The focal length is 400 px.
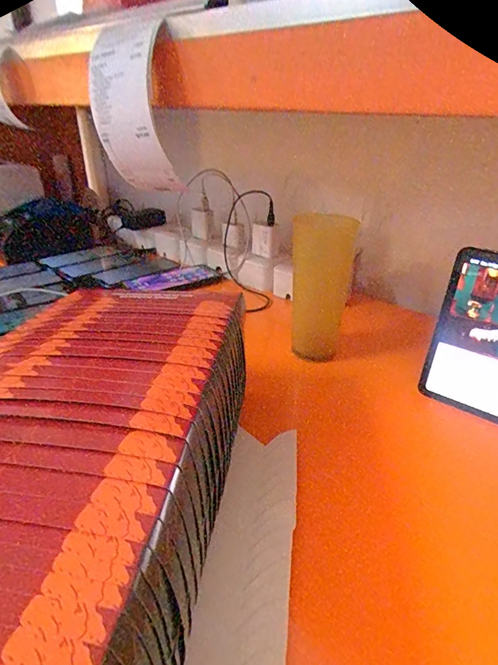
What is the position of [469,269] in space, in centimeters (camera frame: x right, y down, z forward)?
(21.4, -6.1, 39.1)

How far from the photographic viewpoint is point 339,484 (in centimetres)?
49.6

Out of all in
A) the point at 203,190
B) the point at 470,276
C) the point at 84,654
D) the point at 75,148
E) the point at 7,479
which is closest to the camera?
the point at 84,654

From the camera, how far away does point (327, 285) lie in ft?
1.632

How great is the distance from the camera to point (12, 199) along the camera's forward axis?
0.890m

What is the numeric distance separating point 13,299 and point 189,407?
1.697 feet

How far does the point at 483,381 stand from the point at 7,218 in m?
1.020

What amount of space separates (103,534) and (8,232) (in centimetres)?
102.1

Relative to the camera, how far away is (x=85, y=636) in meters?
0.134

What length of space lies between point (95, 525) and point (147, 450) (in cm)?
4.2

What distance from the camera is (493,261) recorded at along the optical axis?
14.83 inches

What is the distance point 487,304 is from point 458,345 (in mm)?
50

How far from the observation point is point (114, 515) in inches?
6.73

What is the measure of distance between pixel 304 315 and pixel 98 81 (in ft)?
1.073

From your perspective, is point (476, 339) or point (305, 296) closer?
point (476, 339)

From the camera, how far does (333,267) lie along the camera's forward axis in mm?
485

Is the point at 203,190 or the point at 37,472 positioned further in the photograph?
the point at 203,190

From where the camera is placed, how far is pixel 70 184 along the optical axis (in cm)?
112.6

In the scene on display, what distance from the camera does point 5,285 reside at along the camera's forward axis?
713 millimetres

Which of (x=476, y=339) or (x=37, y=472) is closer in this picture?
(x=37, y=472)

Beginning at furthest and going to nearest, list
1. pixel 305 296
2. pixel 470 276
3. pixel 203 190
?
pixel 203 190, pixel 305 296, pixel 470 276

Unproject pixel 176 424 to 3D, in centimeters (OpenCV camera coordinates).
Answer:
(-3.9, 5.0, 21.8)

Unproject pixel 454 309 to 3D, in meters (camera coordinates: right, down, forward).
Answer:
(0.209, -0.024, 0.409)
